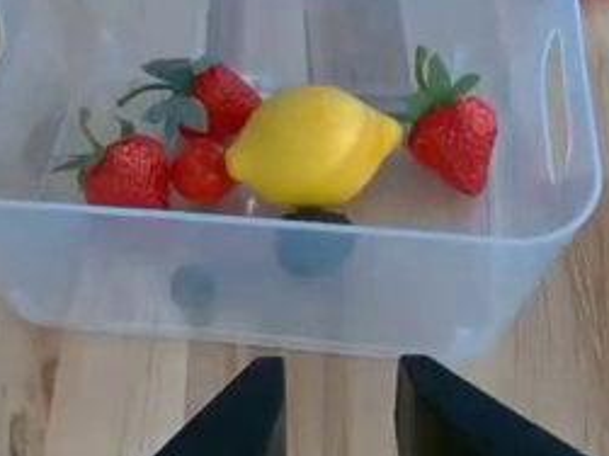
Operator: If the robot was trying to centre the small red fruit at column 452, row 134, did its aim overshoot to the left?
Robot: yes
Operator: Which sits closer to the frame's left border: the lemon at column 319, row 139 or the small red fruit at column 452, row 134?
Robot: the lemon
